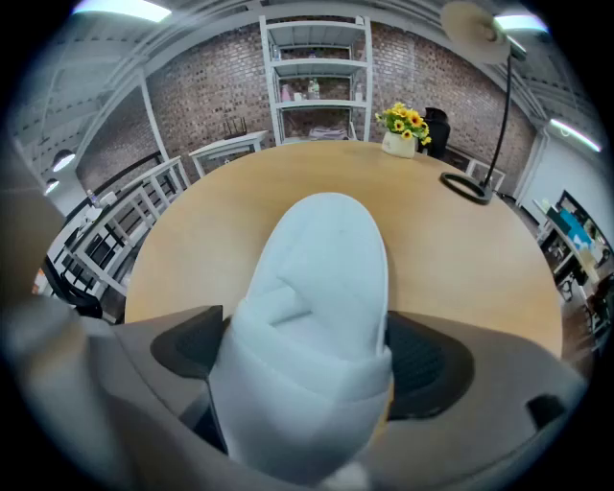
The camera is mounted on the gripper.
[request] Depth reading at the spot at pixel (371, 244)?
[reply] About 11.4 cm
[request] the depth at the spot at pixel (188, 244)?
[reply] About 18.6 cm
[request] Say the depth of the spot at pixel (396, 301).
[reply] About 11.6 cm
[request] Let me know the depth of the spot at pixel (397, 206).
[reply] About 21.9 cm
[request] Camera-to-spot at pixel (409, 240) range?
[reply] About 16.7 cm
